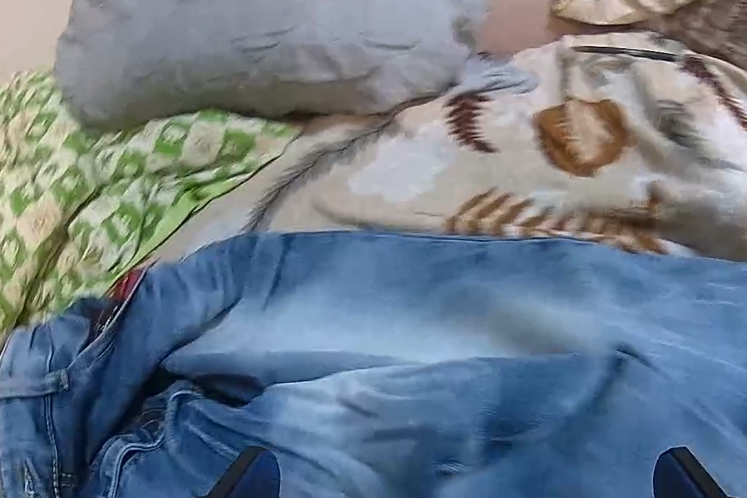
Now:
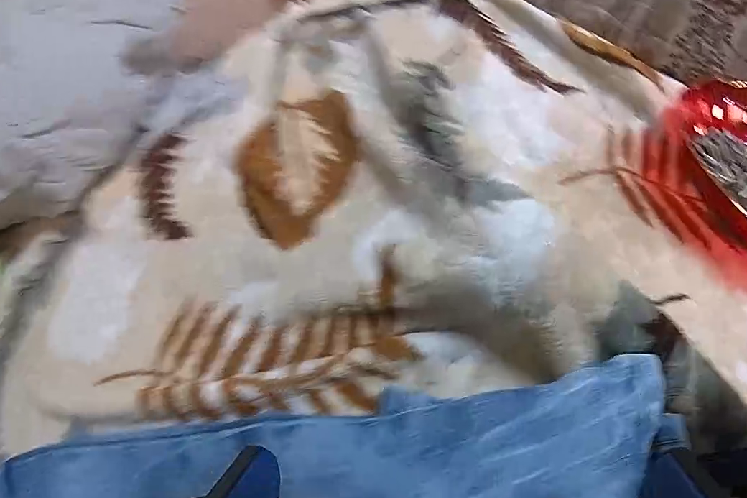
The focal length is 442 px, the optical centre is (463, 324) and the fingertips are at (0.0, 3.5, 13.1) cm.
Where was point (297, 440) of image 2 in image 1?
[587, 248]
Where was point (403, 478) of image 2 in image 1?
[654, 279]
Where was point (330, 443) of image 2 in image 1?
[610, 255]
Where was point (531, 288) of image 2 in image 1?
[746, 213]
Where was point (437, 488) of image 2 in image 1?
[676, 288]
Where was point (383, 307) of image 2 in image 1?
[646, 217]
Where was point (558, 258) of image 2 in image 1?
out of view
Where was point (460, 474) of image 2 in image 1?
[691, 286]
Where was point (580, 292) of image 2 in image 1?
out of view
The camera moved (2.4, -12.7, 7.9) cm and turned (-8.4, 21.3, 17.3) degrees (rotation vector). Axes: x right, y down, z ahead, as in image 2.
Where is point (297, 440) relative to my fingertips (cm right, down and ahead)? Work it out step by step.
Match in image 1: (587, 248)
Lens distortion: large, but it has little effect on this depth
Corrected for the turn = (587, 248) rotated by (8.4, -21.3, -17.3) degrees = (385, 172)
Shift in y = 172 - 440 = -268 px
Pixels from centre = 172 - 324 = -152 px
Depth = (focal length * move down - pixels from centre * move ahead) / shift = (442 * (-12.7) - (-152) * 7.9) / (-268) = (-5613.4 - (-1200.8)) / (-268) = -4412.6 / (-268) = 16.5 cm
Right of the camera ~ -6.7 cm
Down from the camera ~ 4.7 cm
Offset = (right, down, depth) - fingertips = (-6.7, 4.7, 16.5) - (0.0, 3.5, 13.1) = (-6.7, 1.2, 3.4) cm
Between the fingers? no
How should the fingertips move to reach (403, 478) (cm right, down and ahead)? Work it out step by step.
Match in image 1: (654, 279)
Lens distortion: small
Corrected for the turn = (654, 279) rotated by (8.4, -21.3, -17.3) degrees = (454, 190)
Shift in y = 190 - 478 = -288 px
Pixels from centre = 190 - 324 = -134 px
Depth = (focal length * move down - pixels from centre * move ahead) / shift = (442 * (-12.7) - (-134) * 7.9) / (-288) = (-5613.4 - (-1058.6)) / (-288) = -4554.8 / (-288) = 15.8 cm
Right of the camera ~ -2.3 cm
Down from the camera ~ 5.8 cm
Offset = (right, down, depth) - fingertips = (-2.3, 5.8, 15.8) - (0.0, 3.5, 13.1) = (-2.3, 2.3, 2.7) cm
Between the fingers? no
